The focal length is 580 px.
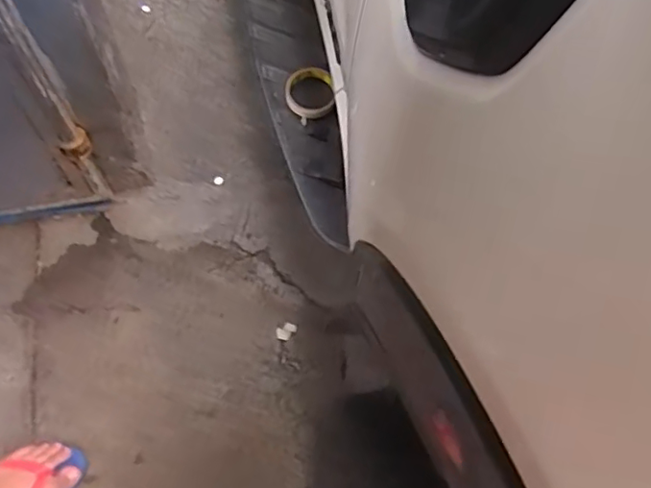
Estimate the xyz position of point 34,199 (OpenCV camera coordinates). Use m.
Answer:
(-0.590, -0.090, 1.172)

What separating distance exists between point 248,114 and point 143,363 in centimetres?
62.8

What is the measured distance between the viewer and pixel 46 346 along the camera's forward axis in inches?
45.71

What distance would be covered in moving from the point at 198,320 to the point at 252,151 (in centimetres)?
43.8

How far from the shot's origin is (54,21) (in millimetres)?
876

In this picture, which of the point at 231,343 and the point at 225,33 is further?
the point at 225,33

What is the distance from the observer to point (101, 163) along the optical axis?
1197 millimetres

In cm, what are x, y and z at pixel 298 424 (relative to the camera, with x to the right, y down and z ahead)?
(-5.3, 34.7, 111.5)

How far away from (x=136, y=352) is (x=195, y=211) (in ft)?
1.091

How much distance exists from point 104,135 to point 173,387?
1.693 ft

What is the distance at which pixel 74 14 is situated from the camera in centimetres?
88.1

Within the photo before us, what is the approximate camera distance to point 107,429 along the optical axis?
3.615 feet

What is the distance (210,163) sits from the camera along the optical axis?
1351 millimetres

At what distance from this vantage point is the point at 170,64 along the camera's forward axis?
1465 millimetres

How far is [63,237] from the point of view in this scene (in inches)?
49.82

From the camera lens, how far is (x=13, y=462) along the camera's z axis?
102.3 centimetres

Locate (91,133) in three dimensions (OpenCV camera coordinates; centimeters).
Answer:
(-45.3, -21.5, 112.3)

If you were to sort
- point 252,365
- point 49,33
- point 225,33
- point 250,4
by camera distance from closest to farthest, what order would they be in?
point 49,33, point 250,4, point 252,365, point 225,33

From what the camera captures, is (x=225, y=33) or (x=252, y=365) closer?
(x=252, y=365)

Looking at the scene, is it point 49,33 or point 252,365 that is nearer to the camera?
point 49,33

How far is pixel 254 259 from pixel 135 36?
0.683 m

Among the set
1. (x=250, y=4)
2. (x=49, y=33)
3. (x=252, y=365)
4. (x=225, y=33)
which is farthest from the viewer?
(x=225, y=33)

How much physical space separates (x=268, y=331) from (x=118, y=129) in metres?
0.507
